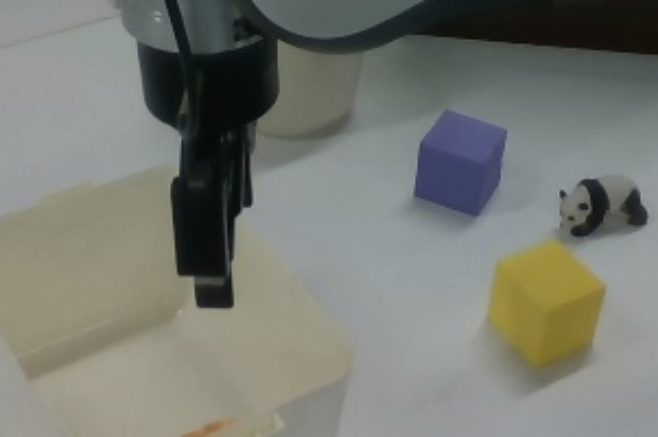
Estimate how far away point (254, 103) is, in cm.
70.5
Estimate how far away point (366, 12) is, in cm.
53.6
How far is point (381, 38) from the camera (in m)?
0.557
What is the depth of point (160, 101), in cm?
70.0
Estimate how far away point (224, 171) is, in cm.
71.4
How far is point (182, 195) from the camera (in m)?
0.687
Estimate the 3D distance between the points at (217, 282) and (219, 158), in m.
0.075
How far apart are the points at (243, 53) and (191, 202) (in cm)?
8.1
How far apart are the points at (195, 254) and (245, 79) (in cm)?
10.2
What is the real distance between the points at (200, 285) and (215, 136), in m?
0.092
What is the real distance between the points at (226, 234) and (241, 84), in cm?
9.1
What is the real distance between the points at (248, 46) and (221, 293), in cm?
14.6
